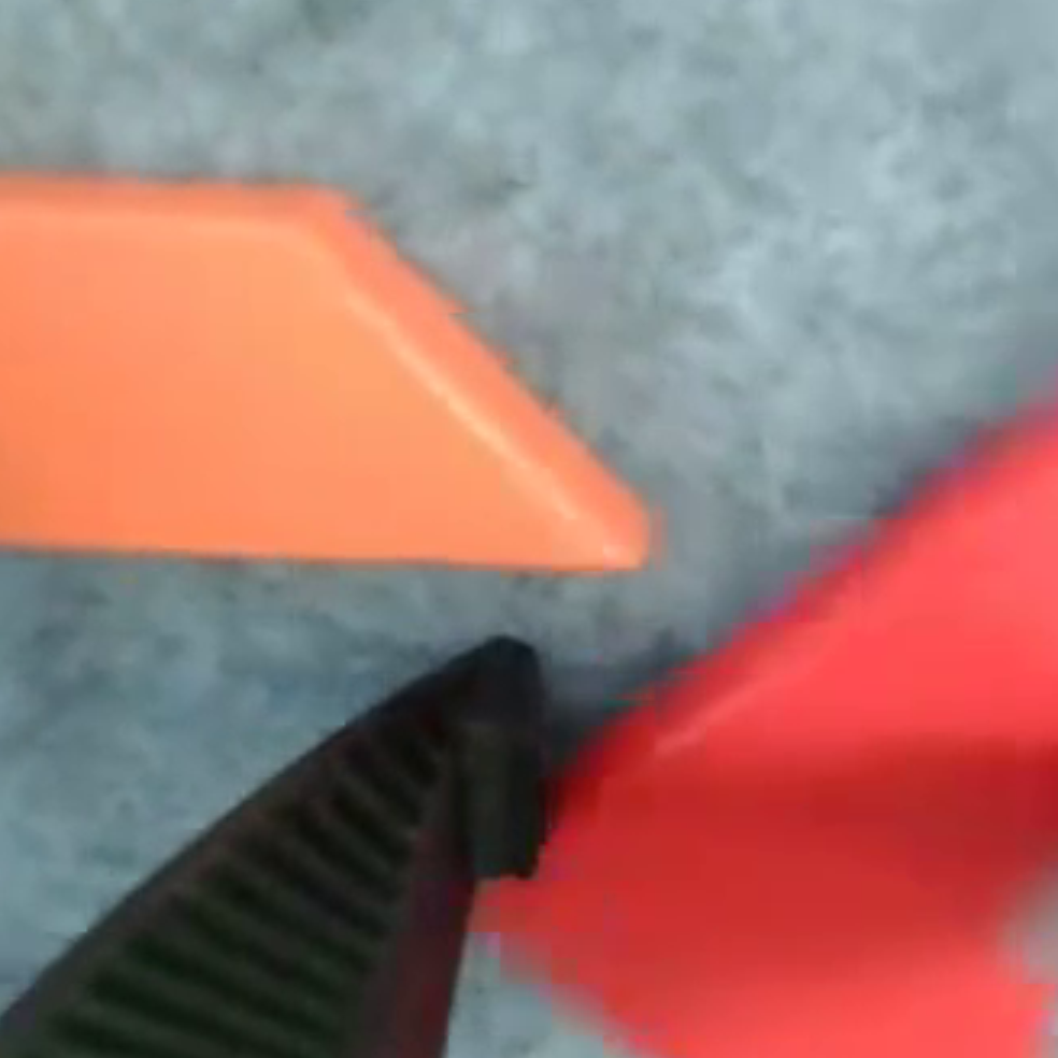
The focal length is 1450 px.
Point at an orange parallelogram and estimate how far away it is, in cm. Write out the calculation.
Pixel: (104, 369)
Edge pixels: (103, 549), (121, 179)
Span in the image = √((121 - 103)² + (549 - 179)²) = 370 px
True span ≈ 2.7 cm
Distance from the camera = focal length × true span / span in the image = 1450 × 2.7 / 370 = 10.6 cm
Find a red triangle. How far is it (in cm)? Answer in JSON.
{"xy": [962, 608], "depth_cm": 10.4}
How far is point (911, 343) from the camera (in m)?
0.105
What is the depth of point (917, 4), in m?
0.096
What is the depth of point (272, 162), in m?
0.101
